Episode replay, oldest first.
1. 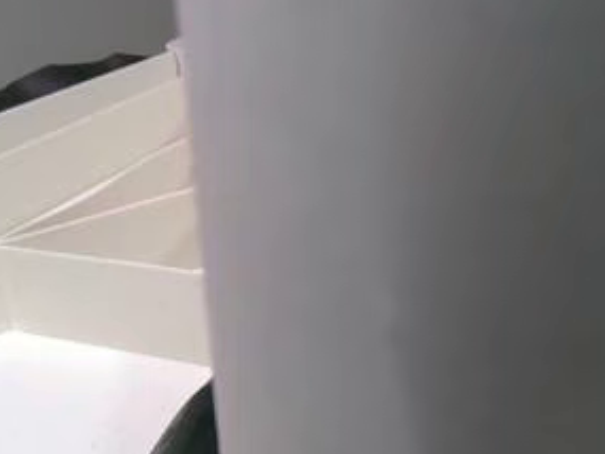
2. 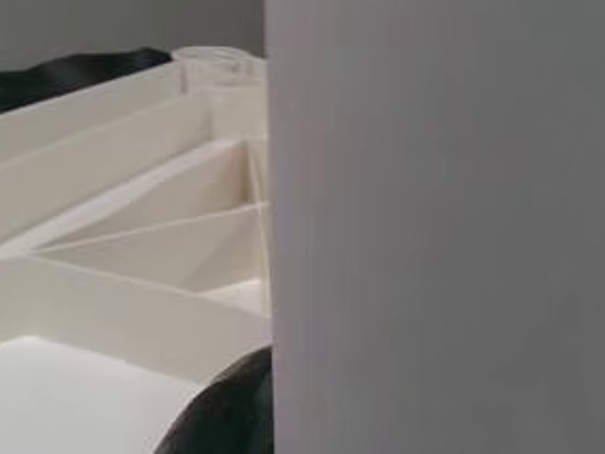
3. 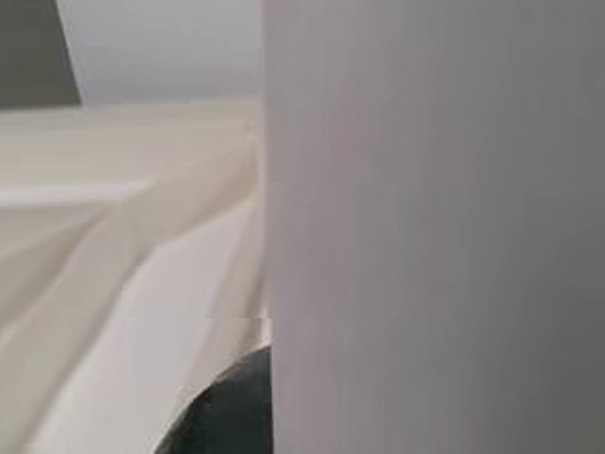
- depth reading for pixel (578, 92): 5 centimetres
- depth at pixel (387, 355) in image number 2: 5 centimetres
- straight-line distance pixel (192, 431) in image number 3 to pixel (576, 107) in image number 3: 4 centimetres
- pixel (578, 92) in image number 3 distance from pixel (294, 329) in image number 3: 2 centimetres
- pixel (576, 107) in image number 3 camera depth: 5 centimetres
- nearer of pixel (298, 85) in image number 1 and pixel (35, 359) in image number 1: pixel (298, 85) in image number 1
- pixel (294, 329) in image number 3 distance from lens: 5 centimetres
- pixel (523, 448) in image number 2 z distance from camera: 5 centimetres
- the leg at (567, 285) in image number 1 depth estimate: 5 centimetres
